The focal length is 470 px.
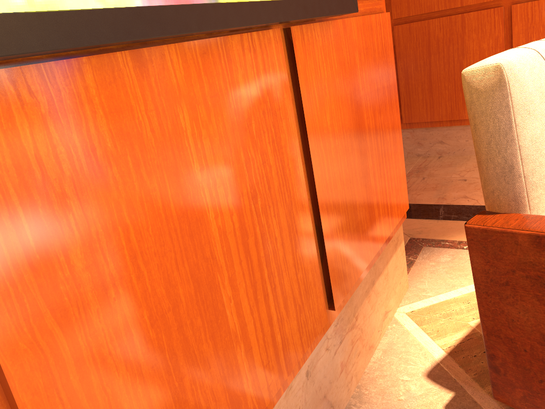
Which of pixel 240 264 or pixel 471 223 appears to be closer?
pixel 240 264

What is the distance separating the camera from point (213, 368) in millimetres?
848

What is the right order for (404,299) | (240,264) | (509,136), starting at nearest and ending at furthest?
(240,264), (509,136), (404,299)

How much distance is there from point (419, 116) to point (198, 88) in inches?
125

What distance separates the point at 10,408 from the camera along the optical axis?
1.83ft

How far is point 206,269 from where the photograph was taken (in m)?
0.83

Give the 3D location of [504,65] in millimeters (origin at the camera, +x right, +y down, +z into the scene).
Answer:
(552, -286, 1120)

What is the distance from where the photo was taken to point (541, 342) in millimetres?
1154

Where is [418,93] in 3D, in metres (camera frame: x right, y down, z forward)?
(1.12, -0.71, 3.64)

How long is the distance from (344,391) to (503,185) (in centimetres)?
77

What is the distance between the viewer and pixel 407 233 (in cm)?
253

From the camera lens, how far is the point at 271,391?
1.01 meters

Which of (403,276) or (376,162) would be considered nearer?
(376,162)

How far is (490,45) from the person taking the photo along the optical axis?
328cm

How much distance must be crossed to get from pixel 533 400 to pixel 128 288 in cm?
111

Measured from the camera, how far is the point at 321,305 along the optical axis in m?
1.22

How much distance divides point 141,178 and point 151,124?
0.28ft

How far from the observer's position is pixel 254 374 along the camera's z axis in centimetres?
96

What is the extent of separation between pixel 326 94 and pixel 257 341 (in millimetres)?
645

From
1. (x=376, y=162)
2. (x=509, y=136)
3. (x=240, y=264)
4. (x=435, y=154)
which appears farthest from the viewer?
(x=435, y=154)

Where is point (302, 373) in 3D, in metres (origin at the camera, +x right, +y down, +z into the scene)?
(0.08, 0.48, 1.21)

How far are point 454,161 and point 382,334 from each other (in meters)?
2.19

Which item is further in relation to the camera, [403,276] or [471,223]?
[403,276]
